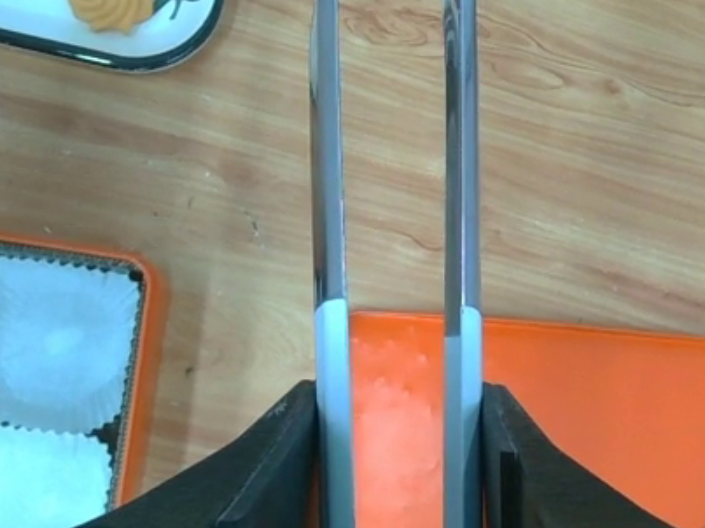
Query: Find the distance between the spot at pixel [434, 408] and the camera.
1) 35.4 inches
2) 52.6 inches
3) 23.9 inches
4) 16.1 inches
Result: 4)
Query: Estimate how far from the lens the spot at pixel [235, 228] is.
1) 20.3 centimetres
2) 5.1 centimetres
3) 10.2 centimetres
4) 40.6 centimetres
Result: 4)
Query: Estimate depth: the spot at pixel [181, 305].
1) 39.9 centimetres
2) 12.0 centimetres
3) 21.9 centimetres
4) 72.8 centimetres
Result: 1)
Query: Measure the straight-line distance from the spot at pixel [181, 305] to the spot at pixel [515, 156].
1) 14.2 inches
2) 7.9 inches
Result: 2)
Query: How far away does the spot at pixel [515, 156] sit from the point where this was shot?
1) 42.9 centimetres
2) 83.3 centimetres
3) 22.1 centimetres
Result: 1)
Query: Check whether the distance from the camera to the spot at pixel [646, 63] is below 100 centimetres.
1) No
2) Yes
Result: 2)
